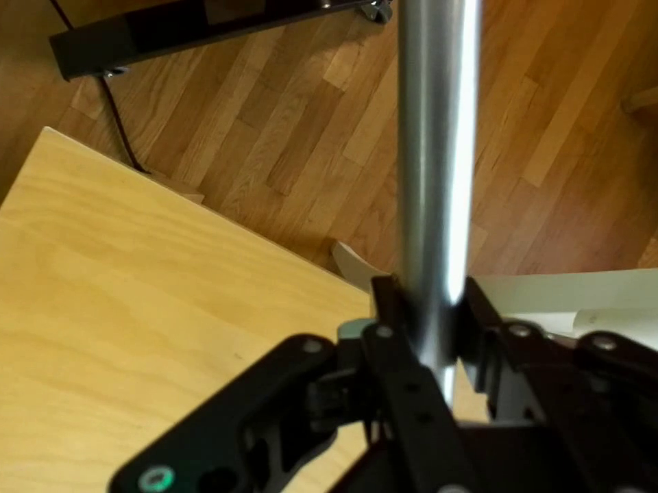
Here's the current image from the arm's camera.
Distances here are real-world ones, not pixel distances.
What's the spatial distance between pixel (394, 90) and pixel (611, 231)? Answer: 64.2 cm
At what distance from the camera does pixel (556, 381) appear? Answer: 9.8 cm
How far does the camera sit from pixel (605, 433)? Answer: 8.3 cm
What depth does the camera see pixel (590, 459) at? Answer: 7.6 cm
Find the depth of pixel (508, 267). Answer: 117.9 cm
